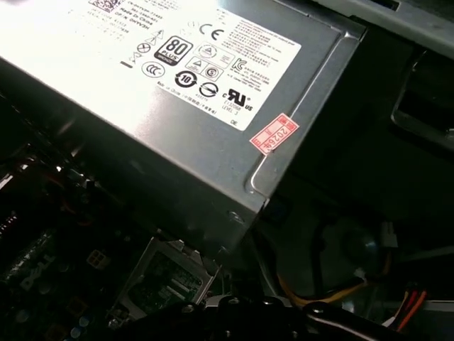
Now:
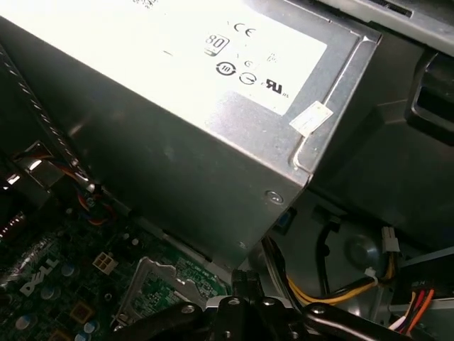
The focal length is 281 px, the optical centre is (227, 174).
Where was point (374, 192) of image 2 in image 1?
[372, 187]
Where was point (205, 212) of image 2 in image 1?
[184, 218]
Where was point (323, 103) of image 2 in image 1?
[289, 115]
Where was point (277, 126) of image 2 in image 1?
[236, 144]
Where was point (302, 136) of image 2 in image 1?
[262, 155]
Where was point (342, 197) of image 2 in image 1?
[340, 191]
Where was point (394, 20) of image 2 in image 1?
[377, 14]
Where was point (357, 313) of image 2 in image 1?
[352, 310]
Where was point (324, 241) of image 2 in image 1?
[320, 236]
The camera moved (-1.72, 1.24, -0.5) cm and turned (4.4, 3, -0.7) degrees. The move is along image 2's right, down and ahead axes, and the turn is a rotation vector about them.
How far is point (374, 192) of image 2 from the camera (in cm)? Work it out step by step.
Match in image 1: (372, 187)
Lens distortion: small
Without the rotation = (372, 187) rotated by (-4.4, -3, 0.7) degrees = (354, 210)
Shift in x = 354 − 374 = -20 px
Pixels from centre = 354 − 227 = 127 px
Depth = (focal length × move right − pixels from centre × move ahead) ÷ shift = (281 × (-1.72) − 127 × (-0.5)) ÷ (-20) = (-483.32 − (-63.5)) ÷ (-20) = -419.82 ÷ (-20) = 21.0 cm
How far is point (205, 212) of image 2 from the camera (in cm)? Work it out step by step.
Match in image 1: (184, 218)
Lens distortion: small
Without the rotation = (184, 218) rotated by (-4.4, -3, 0.7) degrees = (167, 240)
Shift in x = 167 − 205 = -38 px
Pixels from centre = 167 − 227 = -60 px
Depth = (focal length × move right − pixels from centre × move ahead) ÷ shift = (281 × (-1.72) − (-60) × (-0.5)) ÷ (-38) = (-483.32 − 30) ÷ (-38) = -513.32 ÷ (-38) = 13.5 cm
